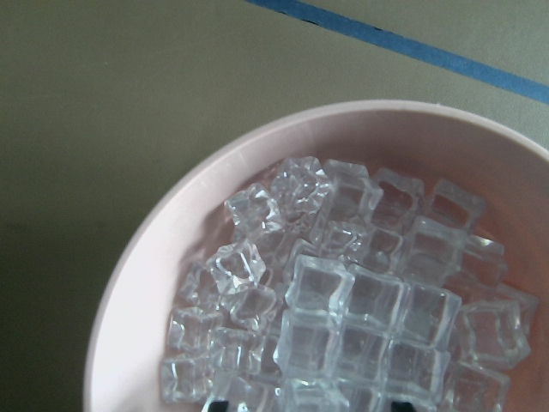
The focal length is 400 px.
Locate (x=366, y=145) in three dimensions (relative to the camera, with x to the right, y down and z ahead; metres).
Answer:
(0.038, -0.025, 0.167)

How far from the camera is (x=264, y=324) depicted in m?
0.18

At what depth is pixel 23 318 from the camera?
0.23 m

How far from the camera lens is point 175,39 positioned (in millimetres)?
230

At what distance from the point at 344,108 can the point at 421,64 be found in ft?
0.41

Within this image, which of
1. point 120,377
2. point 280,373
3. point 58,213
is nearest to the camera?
point 120,377

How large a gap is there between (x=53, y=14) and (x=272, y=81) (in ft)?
0.43

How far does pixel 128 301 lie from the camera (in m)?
0.14

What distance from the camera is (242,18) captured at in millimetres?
231

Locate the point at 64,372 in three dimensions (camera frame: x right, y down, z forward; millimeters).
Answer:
(-121, 97, 227)

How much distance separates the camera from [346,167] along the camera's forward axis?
179mm

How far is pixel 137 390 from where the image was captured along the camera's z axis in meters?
0.16

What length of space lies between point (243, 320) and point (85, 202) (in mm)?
120

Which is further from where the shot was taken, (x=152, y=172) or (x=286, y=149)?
(x=152, y=172)

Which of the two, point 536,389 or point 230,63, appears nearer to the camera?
point 536,389

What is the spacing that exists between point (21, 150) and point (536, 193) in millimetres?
260

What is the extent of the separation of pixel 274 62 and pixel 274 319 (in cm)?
14.4

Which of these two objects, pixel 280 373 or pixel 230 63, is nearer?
pixel 280 373

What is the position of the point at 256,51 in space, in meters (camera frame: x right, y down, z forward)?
(-0.011, -0.089, 0.231)

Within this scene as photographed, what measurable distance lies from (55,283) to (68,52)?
0.13 m

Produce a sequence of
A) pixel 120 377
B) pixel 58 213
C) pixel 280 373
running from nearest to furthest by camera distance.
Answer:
pixel 120 377 → pixel 280 373 → pixel 58 213

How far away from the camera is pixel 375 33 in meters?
0.23

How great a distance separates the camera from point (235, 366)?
0.18m
